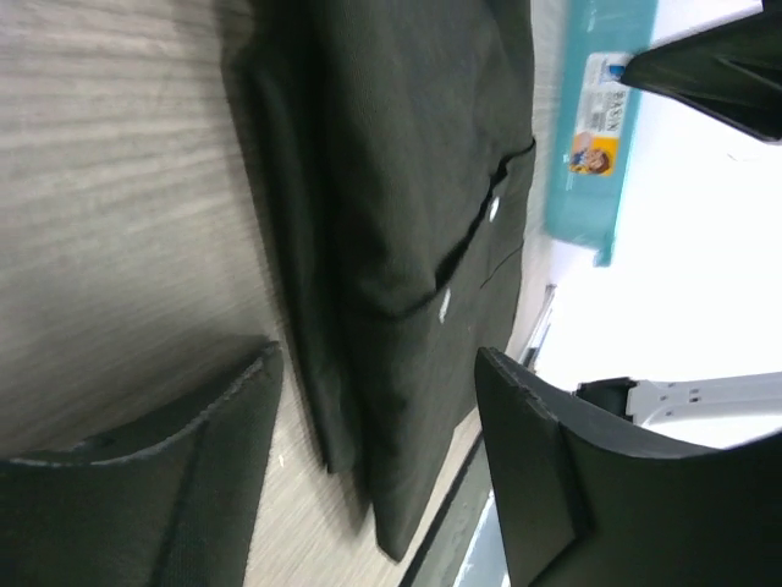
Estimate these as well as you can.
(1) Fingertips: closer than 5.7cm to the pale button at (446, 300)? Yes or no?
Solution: yes
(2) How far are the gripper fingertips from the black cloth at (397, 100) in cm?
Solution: roughly 7.3cm
